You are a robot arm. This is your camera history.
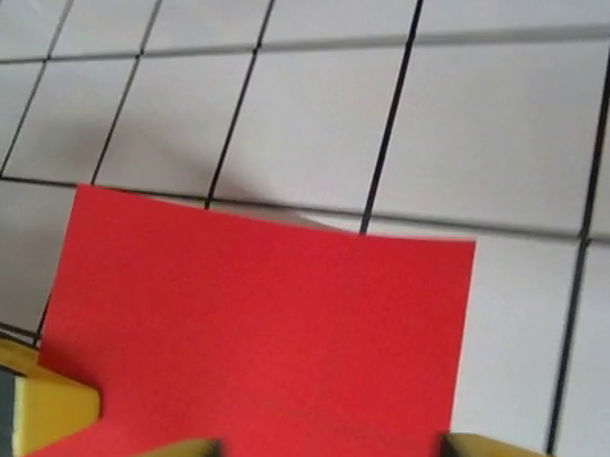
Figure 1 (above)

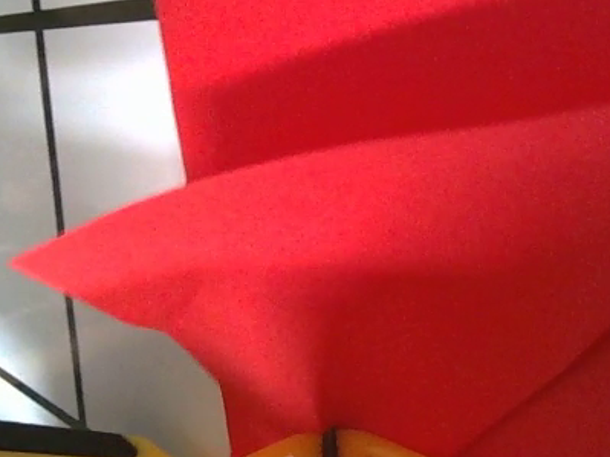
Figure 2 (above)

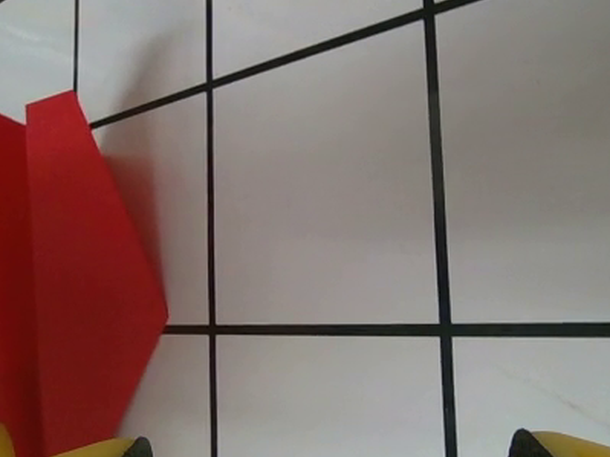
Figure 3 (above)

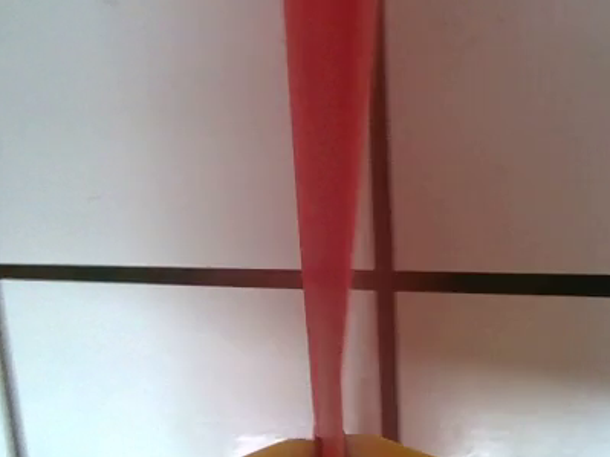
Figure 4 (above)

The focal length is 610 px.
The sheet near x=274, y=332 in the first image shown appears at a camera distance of 28.6 centimetres.
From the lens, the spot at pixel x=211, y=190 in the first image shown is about 35.0 centimetres away.
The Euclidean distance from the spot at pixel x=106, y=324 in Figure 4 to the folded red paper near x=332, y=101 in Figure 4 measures 7.3 centimetres.
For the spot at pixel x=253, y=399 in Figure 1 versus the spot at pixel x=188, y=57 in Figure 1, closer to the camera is the spot at pixel x=253, y=399 in Figure 1.
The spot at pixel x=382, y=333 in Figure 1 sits 27.3 centimetres from the camera.
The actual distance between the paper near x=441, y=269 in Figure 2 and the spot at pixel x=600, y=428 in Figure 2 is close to 2.6 centimetres.
